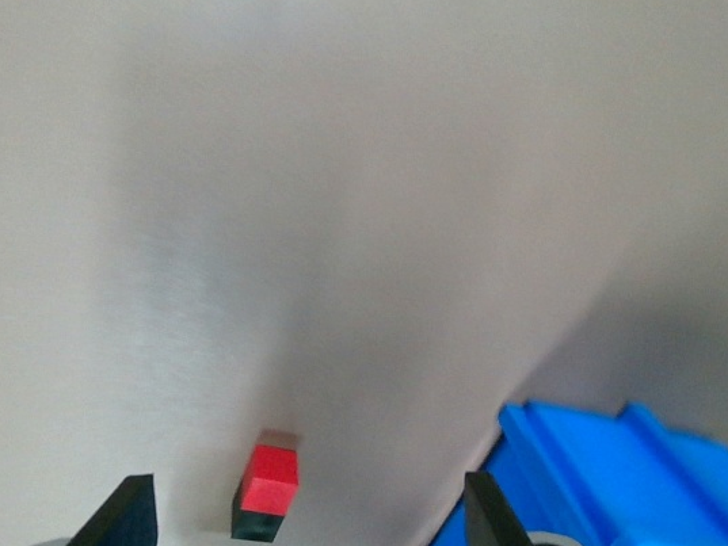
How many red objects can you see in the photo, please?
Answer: One
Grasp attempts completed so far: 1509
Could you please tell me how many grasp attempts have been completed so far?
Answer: 1509 grasp attempts
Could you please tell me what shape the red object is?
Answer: A cube
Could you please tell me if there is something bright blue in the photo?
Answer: Yes, there is
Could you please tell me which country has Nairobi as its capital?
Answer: Kenya
Depth-wise, the black cube @ (x=258, y=519) or point (x=145, y=141): which comes first?
Answer: I'd say point (x=145, y=141).
